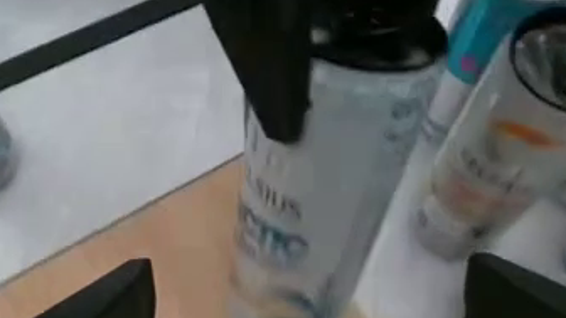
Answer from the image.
Need the farther of the point at 189,74 and the point at 544,187 from the camera.
The point at 189,74.

What's the length of the vector from the point at 243,300 to the point at 21,159? Give it in cm.
21.3 centimeters.

What's the depth of the point at 243,300 in this frame? Give it in cm.
23.3 centimeters.

Estimate the distance between the camera and the point at 177,241. Give it in cm.
28.8 centimeters.

